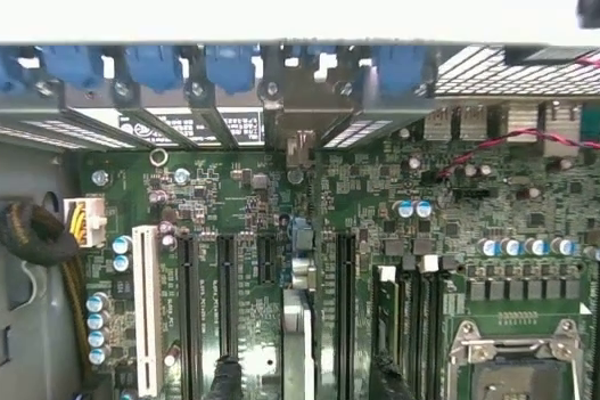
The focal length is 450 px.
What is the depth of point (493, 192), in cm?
23.3
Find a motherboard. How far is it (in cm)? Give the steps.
Pixel: (403, 250)
Edge pixels: (89, 341), (598, 276)
Size in the image = √((598 − 89)² + (341 − 276)²) = 513 px
Real size ≈ 27.4 cm
Depth = focal length × real size / size in the image = 450 × 27.4 / 513 = 24.0 cm
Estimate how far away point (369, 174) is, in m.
0.234
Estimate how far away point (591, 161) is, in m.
0.237
